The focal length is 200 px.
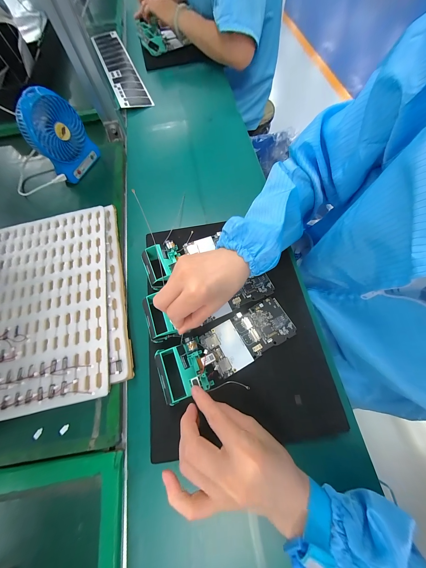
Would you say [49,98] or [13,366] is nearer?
[13,366]

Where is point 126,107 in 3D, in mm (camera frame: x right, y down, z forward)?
(-233, -476, 538)

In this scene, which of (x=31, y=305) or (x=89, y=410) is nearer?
(x=89, y=410)

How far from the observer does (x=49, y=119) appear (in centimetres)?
35.1

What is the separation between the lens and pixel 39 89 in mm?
326

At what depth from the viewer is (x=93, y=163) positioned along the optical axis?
17.59 inches

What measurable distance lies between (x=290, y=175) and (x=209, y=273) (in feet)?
0.604

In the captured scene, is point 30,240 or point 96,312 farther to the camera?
point 30,240

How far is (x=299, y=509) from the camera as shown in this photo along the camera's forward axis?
18.2cm

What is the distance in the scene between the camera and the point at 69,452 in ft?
0.811

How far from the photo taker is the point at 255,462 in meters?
0.170

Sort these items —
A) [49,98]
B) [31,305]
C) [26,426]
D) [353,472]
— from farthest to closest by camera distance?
[49,98], [31,305], [26,426], [353,472]

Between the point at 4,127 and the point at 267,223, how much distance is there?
75.0 centimetres

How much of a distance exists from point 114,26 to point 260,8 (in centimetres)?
57.9

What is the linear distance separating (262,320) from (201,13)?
0.869 metres

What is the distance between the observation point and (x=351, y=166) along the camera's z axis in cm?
23.9

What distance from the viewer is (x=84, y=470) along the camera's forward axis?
0.239m

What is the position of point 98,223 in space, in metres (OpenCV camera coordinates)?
(-0.205, -0.108, 0.359)

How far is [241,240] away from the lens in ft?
0.802

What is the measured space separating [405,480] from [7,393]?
2.135ft

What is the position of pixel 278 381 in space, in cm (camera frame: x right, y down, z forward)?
(9.0, 13.3, 27.4)

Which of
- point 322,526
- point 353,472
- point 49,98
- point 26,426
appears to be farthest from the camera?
point 49,98

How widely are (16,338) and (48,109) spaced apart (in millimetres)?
384
